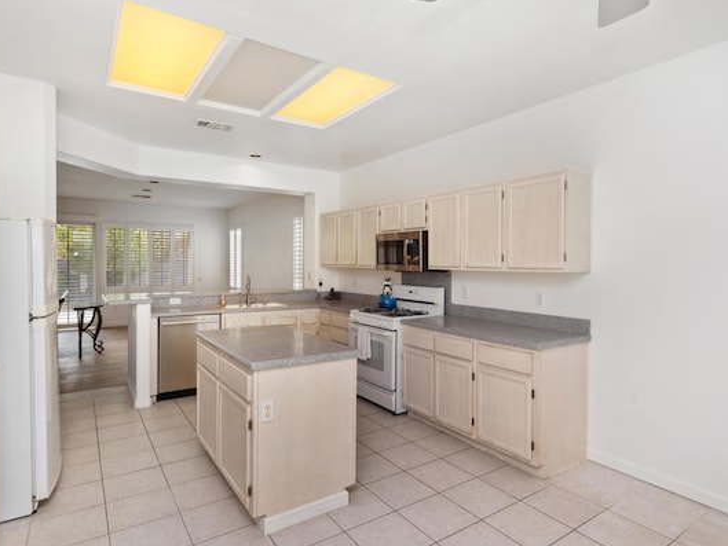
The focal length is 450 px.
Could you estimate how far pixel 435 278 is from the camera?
4417 mm

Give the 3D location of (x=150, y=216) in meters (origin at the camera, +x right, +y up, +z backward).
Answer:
(-4.53, 1.20, -9.66)

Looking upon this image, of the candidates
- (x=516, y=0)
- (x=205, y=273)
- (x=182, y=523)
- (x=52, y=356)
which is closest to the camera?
(x=516, y=0)

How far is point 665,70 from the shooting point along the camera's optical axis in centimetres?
266

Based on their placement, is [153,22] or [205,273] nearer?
[153,22]

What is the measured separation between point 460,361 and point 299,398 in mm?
1457

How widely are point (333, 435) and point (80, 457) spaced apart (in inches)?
79.9

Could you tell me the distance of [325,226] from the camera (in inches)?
228

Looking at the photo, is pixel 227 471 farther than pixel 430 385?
No

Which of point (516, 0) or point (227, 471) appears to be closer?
point (516, 0)

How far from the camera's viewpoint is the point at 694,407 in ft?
8.50

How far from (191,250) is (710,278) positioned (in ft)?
31.8

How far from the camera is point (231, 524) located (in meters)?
2.44

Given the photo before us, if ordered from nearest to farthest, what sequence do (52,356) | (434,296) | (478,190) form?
(52,356) < (478,190) < (434,296)

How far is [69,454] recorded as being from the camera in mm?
3332

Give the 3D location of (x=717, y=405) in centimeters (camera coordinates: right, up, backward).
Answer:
(203, -76, -249)

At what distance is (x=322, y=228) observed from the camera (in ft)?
19.2

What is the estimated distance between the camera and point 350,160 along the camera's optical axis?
535 centimetres

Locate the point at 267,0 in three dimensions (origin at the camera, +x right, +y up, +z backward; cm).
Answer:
(-45, 127, -209)

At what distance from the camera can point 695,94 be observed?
8.34ft

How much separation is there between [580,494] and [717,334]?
1241mm

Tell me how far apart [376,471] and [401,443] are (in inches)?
19.5

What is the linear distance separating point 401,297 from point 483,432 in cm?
184
